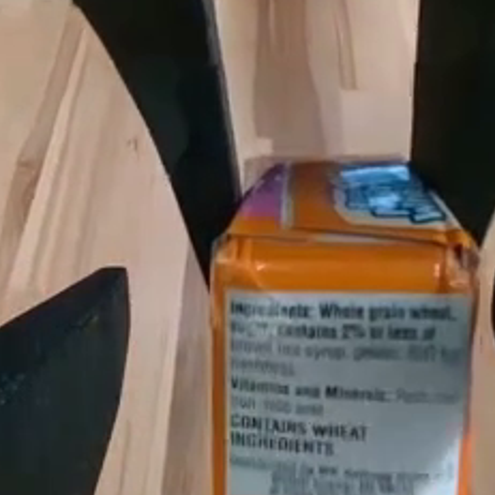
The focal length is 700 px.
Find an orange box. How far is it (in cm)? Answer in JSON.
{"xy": [348, 256], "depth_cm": 9.9}
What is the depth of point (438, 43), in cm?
12.6
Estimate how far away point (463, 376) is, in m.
0.099
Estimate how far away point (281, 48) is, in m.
0.484
